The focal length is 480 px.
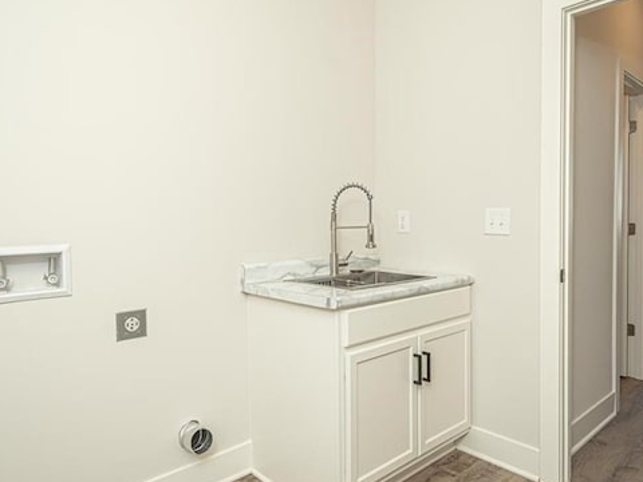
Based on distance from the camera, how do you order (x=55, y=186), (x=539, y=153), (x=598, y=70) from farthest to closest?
1. (x=598, y=70)
2. (x=539, y=153)
3. (x=55, y=186)

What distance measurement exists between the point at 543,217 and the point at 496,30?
91 centimetres

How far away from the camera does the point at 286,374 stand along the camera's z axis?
2017 millimetres

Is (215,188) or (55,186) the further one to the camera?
(215,188)

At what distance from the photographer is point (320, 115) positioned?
247cm

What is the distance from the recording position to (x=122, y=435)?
73.0 inches

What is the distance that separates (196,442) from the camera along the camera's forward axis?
80.1 inches

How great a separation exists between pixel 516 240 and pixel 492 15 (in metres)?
1.07

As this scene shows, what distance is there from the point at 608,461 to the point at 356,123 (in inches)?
82.3

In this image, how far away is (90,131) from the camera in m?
1.73

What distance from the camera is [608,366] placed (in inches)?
108

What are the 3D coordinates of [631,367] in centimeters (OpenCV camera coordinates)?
(221, 90, 343)

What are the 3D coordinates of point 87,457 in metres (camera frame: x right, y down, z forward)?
(-0.86, 0.79, 1.77)

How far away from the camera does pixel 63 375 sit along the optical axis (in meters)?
1.70

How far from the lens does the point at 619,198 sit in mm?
2810

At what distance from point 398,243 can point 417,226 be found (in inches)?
6.2

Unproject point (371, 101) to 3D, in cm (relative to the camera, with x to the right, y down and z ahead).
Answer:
(29, -81, 272)

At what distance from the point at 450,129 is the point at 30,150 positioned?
1846 mm

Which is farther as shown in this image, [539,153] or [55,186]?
[539,153]

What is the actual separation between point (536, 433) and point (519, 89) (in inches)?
60.9

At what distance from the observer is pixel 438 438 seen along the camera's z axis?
7.16ft

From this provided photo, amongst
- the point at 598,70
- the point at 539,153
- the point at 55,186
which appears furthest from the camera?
the point at 598,70

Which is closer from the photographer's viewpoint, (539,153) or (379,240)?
(539,153)
